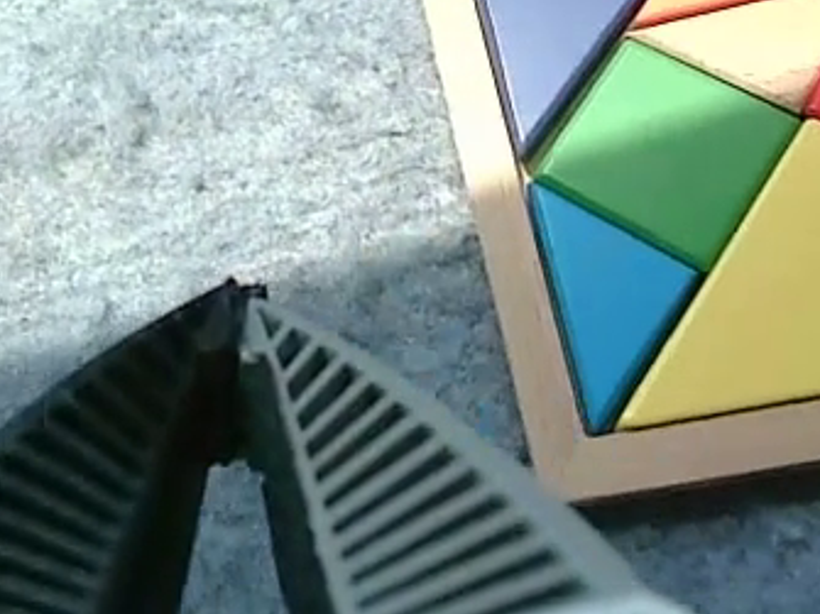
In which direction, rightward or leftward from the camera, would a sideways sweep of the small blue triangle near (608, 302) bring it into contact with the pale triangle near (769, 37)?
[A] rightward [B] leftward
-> A
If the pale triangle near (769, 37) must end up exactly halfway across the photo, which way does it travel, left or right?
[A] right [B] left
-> B
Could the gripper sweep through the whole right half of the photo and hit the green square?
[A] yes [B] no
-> A
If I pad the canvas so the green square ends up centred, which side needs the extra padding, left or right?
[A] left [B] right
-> B
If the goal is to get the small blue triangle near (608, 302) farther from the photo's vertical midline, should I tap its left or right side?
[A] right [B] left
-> B
